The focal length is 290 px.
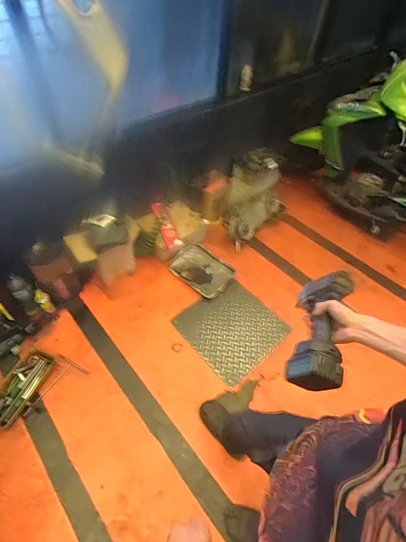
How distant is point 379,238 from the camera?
202.9 cm

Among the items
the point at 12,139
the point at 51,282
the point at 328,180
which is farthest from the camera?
the point at 328,180

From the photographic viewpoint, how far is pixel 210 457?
122.6cm

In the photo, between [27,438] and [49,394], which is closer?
[27,438]

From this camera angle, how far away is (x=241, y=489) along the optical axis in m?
1.134

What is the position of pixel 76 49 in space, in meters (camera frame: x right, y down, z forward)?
(-0.482, -0.844, 1.115)

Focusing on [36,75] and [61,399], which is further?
[61,399]

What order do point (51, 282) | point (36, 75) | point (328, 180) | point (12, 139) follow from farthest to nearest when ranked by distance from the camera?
point (328, 180) > point (51, 282) > point (12, 139) > point (36, 75)

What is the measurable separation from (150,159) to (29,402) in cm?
139.1

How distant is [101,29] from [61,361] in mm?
1418

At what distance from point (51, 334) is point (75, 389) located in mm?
342

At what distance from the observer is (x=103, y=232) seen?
1633 millimetres

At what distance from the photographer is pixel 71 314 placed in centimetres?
163.3

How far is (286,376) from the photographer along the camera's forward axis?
65.0 centimetres

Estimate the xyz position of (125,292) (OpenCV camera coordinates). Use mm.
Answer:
(-458, 125, 1713)

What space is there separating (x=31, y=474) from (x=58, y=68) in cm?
162.2

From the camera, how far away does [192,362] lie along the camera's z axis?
1505mm

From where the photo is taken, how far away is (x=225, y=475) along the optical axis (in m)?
1.177

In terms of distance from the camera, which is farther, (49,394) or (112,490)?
(49,394)

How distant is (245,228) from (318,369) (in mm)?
1532

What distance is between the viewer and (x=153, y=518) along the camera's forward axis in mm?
1101

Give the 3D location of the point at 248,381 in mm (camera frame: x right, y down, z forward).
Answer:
(225, 542, 1439)

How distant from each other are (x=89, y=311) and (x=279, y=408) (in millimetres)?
1122
